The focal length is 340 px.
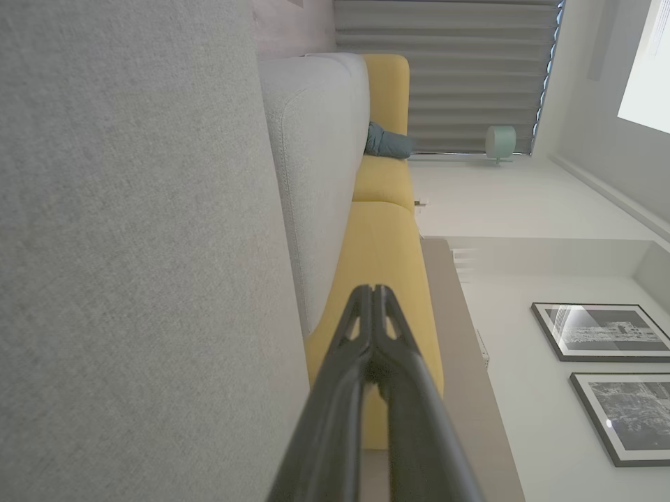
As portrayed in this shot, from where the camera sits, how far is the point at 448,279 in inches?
65.49

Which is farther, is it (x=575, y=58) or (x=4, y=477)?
(x=575, y=58)

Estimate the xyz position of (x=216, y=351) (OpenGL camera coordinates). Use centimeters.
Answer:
(-8.7, -7.5, -25.8)

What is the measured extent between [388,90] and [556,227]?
1.580 m

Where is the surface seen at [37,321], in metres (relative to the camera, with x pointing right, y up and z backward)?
(-0.112, -0.027, -0.135)

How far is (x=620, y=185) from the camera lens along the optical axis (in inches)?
98.57

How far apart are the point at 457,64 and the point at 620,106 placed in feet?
4.893

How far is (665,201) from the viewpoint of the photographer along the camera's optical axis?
6.713 feet

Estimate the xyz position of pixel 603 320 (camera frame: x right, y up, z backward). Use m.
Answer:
(1.441, -0.372, -1.662)

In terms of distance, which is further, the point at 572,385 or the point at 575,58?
the point at 575,58

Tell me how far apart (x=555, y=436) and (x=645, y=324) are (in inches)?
38.65

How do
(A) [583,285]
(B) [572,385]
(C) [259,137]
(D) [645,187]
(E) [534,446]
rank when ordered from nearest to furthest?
1. (C) [259,137]
2. (E) [534,446]
3. (B) [572,385]
4. (A) [583,285]
5. (D) [645,187]

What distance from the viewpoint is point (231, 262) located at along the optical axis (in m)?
0.284

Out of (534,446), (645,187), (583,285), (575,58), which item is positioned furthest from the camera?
(575,58)

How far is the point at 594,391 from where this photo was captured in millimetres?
1298

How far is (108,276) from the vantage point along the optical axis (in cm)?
16.7

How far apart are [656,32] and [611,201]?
1.219 m

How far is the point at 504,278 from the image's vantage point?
6.920 ft

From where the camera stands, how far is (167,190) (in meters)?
0.208

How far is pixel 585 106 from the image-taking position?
3029 millimetres

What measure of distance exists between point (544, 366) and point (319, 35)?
2.598m

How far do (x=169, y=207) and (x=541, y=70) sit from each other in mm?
4071

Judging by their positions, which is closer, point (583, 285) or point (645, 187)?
point (583, 285)
